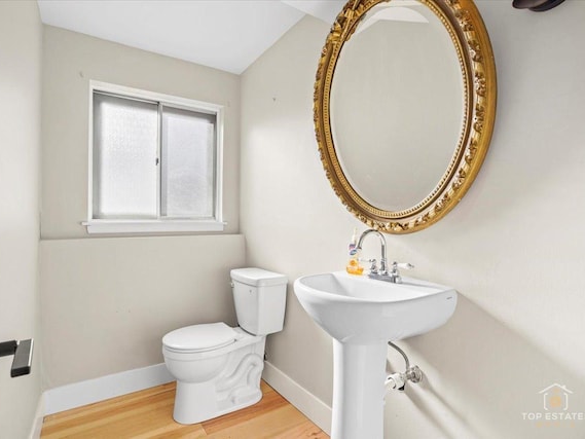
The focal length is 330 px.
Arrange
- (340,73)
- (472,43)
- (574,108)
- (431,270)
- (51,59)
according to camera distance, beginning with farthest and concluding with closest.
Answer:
1. (51,59)
2. (340,73)
3. (431,270)
4. (472,43)
5. (574,108)

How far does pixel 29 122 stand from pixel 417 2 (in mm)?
1807

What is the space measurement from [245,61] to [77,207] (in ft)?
5.15

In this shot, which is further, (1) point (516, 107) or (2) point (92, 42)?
(2) point (92, 42)

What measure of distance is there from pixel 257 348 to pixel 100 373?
1.01m

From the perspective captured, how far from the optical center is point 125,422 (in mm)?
1819

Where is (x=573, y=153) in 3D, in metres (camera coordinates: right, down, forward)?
(0.78, -0.18, 0.94)

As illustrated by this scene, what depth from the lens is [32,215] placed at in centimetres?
161

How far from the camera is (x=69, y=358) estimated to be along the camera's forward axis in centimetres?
195

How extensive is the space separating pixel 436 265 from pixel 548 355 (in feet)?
1.37

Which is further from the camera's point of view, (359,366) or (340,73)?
(340,73)

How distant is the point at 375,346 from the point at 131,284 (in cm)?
166

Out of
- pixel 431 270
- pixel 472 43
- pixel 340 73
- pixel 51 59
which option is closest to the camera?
pixel 472 43

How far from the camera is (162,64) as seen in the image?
92.4 inches

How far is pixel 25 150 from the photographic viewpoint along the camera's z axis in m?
1.42

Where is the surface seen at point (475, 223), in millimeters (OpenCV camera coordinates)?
(635, 14, 1161)

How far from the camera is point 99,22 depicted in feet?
6.39

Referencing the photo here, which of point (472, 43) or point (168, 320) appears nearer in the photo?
point (472, 43)

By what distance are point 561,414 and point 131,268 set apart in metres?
2.20

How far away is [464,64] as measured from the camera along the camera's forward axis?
1.14 m

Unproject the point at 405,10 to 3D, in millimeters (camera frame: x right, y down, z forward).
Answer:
(458, -850, 1346)

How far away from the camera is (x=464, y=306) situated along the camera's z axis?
120 cm

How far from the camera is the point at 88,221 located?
2.09m
